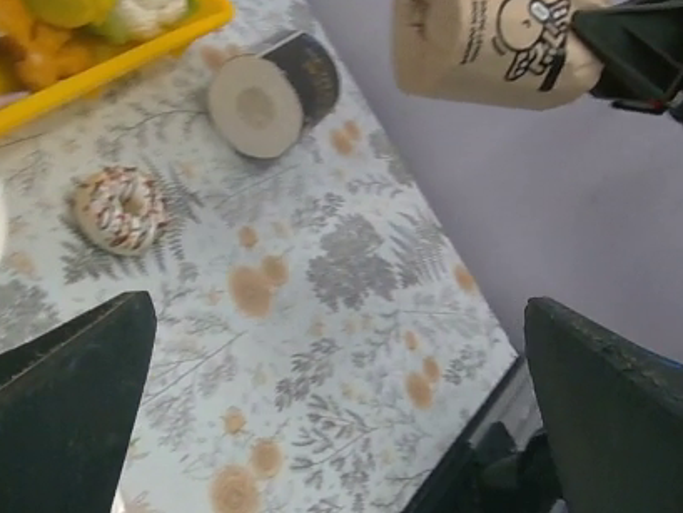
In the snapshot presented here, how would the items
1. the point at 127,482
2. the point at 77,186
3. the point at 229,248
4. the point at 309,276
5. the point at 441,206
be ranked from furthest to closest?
the point at 441,206, the point at 309,276, the point at 229,248, the point at 77,186, the point at 127,482

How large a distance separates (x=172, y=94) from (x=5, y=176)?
20.0 centimetres

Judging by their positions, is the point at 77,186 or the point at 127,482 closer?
the point at 127,482

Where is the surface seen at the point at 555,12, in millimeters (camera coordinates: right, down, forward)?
(130, -148, 391)

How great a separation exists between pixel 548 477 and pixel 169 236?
0.394 m

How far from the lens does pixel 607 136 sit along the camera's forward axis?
30.53 inches

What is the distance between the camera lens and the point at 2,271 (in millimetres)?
423

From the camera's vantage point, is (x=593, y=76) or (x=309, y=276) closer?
(x=593, y=76)

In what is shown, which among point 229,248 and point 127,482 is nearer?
point 127,482

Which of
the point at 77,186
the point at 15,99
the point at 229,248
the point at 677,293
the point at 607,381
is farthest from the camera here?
the point at 677,293

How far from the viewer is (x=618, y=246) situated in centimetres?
80.5

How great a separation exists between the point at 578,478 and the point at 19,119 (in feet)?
1.314

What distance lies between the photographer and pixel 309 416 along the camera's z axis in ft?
1.830

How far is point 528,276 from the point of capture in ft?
2.872

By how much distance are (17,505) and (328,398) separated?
502mm

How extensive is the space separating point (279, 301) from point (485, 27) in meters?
0.310

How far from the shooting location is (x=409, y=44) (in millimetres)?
422

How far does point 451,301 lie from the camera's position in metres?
0.805

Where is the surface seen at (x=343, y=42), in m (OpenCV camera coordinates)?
(0.002, -0.303, 0.915)

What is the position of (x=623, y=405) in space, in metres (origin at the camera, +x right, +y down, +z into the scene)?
(0.042, 0.022, 0.097)

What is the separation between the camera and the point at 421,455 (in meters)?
0.638

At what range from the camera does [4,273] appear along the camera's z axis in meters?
0.423

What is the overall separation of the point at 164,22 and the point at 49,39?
11.1 cm
